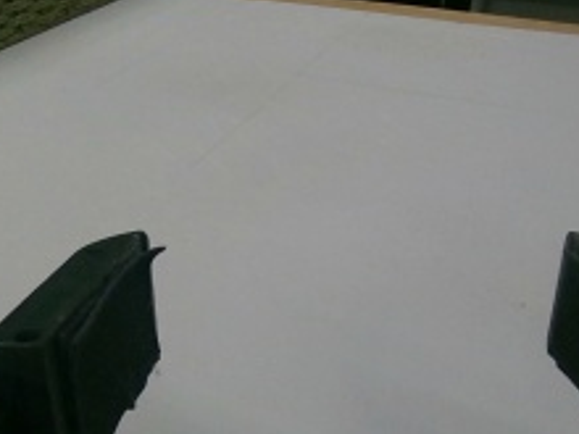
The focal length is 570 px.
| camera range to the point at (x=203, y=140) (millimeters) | 323 |
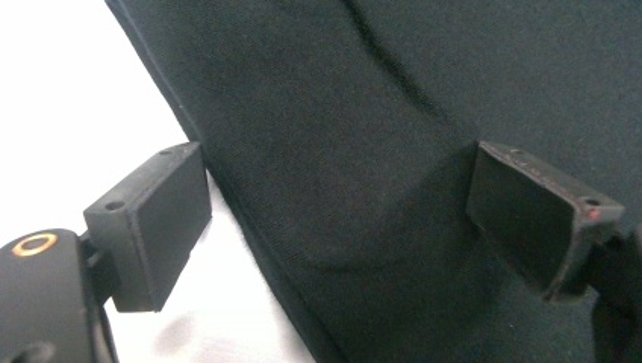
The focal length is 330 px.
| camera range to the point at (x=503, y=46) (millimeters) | 102 |
